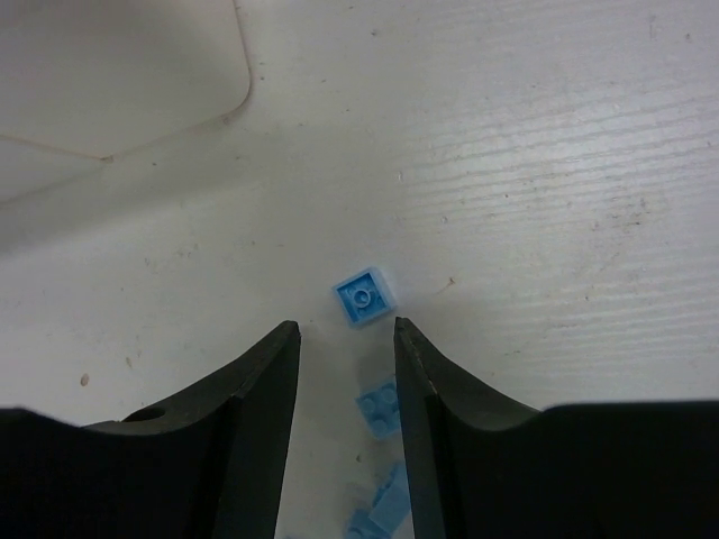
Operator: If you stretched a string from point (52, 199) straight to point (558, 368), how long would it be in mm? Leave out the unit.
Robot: 214
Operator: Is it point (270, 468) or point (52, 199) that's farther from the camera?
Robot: point (52, 199)
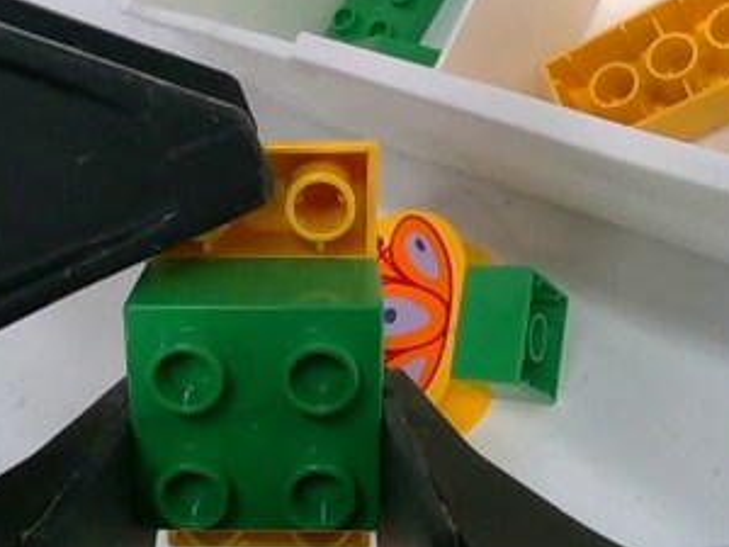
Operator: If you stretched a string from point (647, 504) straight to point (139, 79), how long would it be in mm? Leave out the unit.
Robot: 192
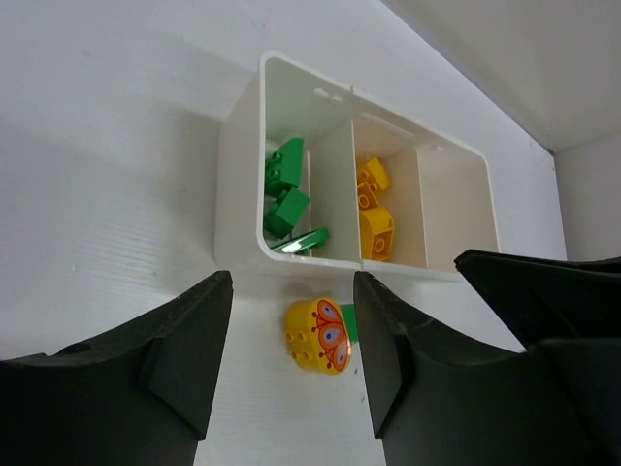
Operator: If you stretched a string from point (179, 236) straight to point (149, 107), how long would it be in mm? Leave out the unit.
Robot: 101
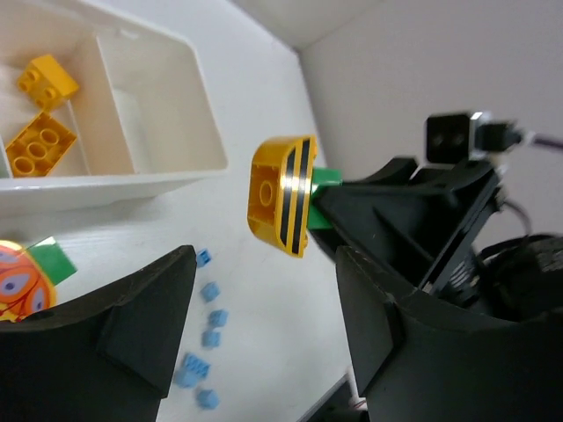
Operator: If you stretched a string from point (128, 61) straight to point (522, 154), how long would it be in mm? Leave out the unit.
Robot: 661
